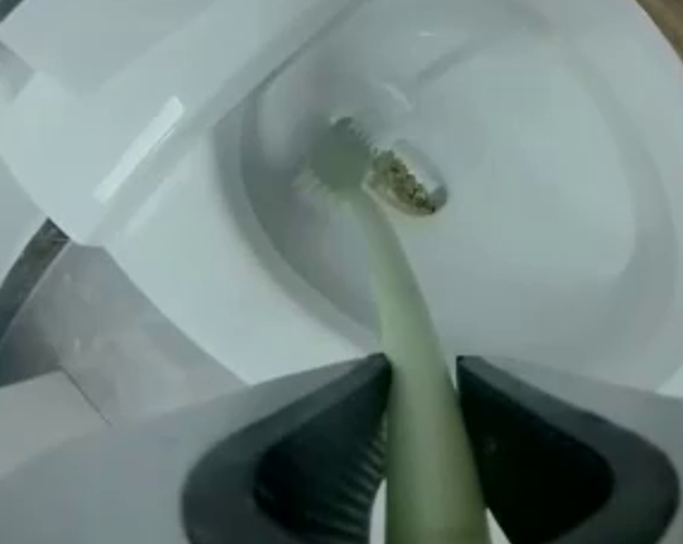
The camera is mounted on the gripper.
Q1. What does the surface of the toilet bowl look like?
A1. It is smooth and glossy, with some light reflecting off it.

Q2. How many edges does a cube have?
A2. Twelve

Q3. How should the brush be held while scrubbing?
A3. Firmly by the handle, bristles against the bowl.

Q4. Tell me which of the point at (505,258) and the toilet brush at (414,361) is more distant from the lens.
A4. The point at (505,258).

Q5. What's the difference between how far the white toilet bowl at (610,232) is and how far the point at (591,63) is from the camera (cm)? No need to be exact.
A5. 8cm.

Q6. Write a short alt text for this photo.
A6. A gripper holds a pale green brush inside a white toilet bowl.

